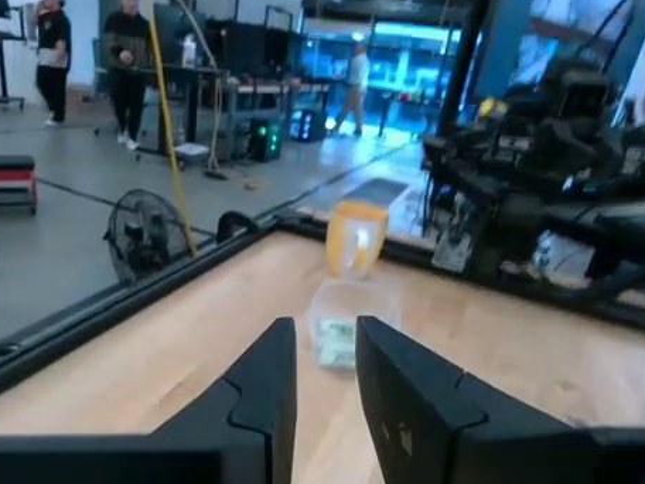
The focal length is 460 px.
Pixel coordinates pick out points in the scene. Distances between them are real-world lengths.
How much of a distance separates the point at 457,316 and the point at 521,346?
85 millimetres

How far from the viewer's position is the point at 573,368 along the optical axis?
22.21 inches

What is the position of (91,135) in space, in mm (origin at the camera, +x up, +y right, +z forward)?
(1216, -2633, 4992)

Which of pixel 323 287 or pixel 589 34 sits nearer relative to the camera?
pixel 323 287

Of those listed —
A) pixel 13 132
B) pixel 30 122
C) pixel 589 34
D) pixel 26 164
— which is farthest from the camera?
pixel 30 122

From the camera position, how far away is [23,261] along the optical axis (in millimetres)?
2219

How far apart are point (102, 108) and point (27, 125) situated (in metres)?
0.857

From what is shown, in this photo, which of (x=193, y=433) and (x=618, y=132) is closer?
(x=193, y=433)

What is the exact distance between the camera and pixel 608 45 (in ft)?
4.259

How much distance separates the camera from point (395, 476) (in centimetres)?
8.2

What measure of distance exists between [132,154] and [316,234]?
435.1cm

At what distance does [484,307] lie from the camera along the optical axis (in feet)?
2.237

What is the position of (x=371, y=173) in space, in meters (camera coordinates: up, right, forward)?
(0.670, 0.465, 4.581)

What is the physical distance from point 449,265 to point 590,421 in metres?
0.329

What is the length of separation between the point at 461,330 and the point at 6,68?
6125mm

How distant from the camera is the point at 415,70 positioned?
5.045 m

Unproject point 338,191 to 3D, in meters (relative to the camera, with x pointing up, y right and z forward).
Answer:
(0.431, 0.129, 4.000)

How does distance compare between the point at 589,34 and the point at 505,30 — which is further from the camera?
the point at 589,34

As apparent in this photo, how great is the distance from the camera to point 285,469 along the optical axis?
0.079 metres

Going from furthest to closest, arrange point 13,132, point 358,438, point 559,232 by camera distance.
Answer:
point 13,132
point 559,232
point 358,438

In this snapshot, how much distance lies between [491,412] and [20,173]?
131.13 inches

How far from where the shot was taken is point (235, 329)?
514 mm

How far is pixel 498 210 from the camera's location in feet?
2.362
